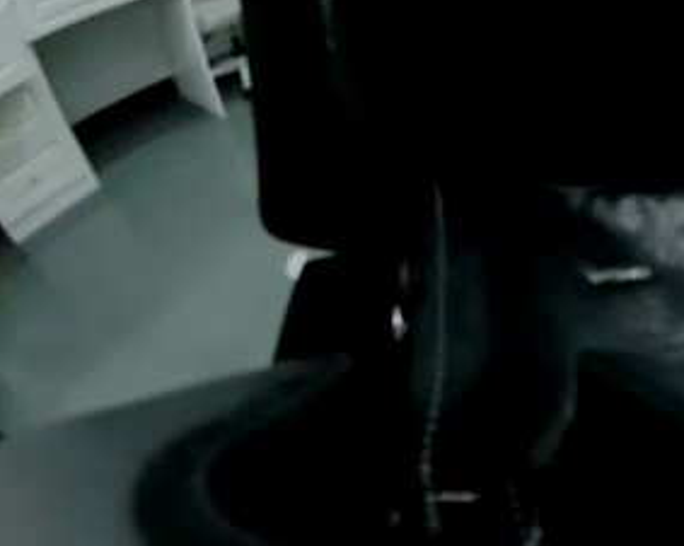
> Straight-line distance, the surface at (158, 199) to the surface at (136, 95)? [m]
0.90
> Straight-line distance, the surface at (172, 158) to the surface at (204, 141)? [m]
0.14
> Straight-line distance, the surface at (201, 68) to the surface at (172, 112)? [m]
0.38
